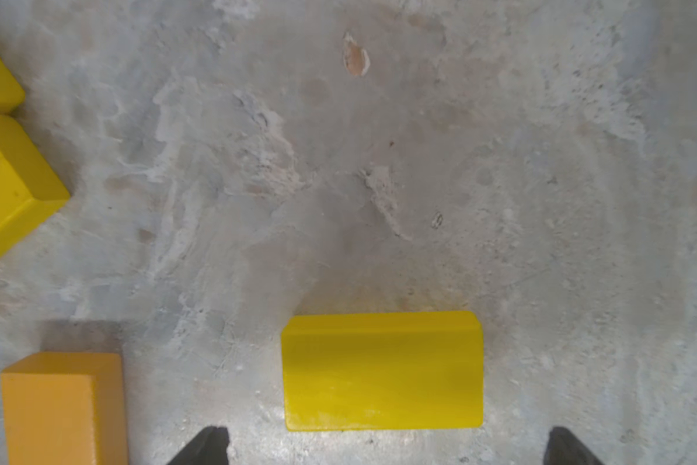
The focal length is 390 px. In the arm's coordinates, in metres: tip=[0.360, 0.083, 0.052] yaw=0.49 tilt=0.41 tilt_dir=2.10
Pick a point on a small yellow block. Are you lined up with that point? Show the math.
Small yellow block: pixel (382, 369)
Where the gripper would land: (385, 401)
Offset right in the image: about -0.001 m
Offset up in the image: about 0.009 m
Image right, in the arm's axes = (cos(yaw), sin(yaw)) = (cos(0.49), sin(0.49)) = (0.882, 0.471)
Image up, in the arm's axes = (-sin(yaw), cos(yaw)) = (-0.471, 0.882)
Move = offset right * image right + offset up * image up = -0.001 * (0.882, 0.471) + 0.009 * (-0.471, 0.882) = (-0.005, 0.007) m
New position = tip + move = (0.360, 0.083) + (-0.005, 0.007) = (0.355, 0.090) m
Length of the move = sqrt((-0.005)^2 + 0.007^2) = 0.009 m
Lined up (within 0.02 m)? 0.009 < 0.02, so yes
